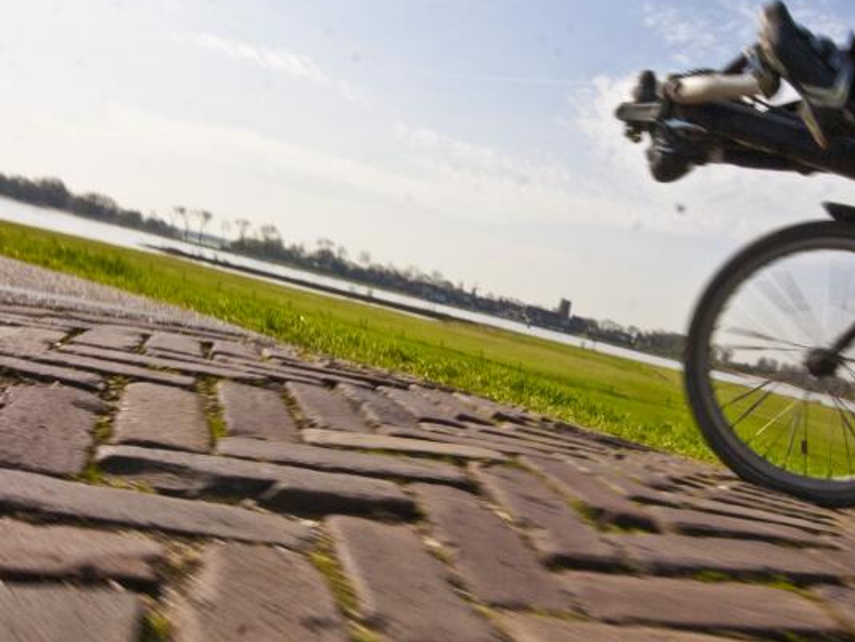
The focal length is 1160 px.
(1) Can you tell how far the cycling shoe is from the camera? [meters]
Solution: 1.83 m
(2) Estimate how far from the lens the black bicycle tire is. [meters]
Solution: 2.02 m
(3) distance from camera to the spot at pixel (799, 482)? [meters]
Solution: 2.01 m
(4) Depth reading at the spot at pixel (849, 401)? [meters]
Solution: 2.04 m
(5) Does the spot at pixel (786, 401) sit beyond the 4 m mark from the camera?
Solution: No
